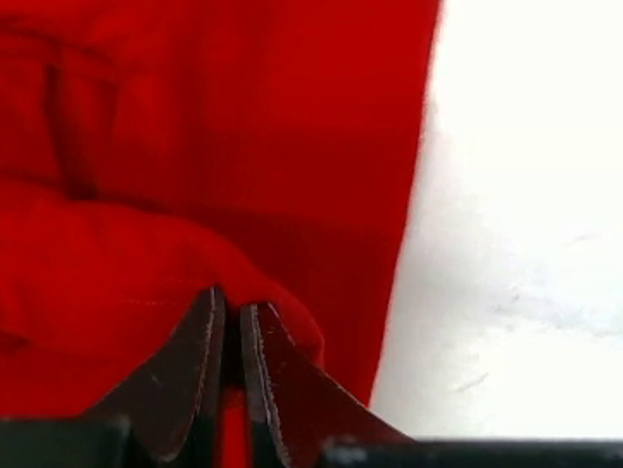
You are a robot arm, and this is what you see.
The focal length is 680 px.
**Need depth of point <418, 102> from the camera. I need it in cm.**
21.0 cm or so.

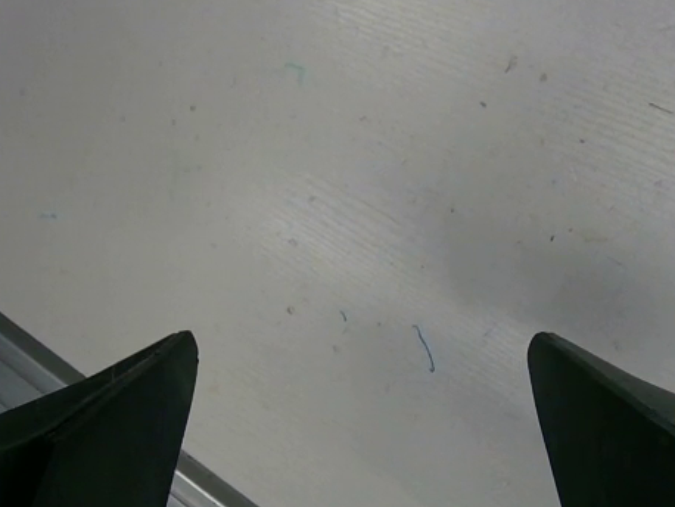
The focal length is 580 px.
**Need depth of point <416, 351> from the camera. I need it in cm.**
27.9 cm or so.

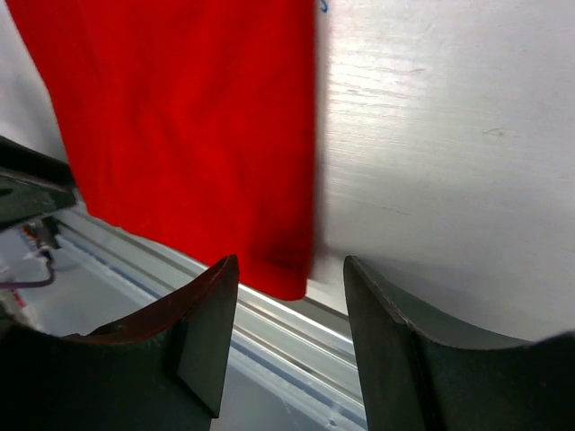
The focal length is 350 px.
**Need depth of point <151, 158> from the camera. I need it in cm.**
18.2 cm or so.

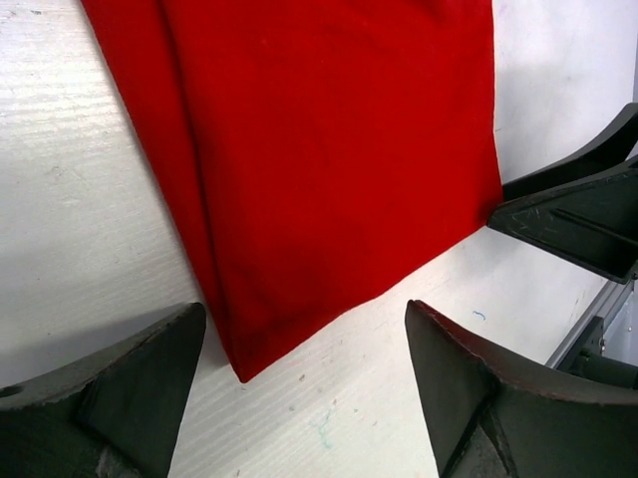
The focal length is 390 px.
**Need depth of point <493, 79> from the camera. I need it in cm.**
25.4 cm or so.

